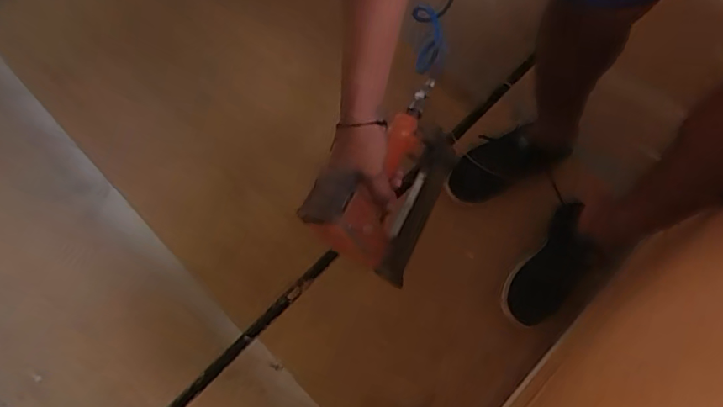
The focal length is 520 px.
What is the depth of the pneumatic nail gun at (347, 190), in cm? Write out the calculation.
Edges: (433, 78), (333, 250)
True span ≈ 24.7 cm
Span in pixels = √((433 − 333)² + (250 − 78)²) = 199 px
Distance from the camera = focal length × true span ÷ span in pixels = 520 × 24.7 ÷ 199 = 64.5 cm
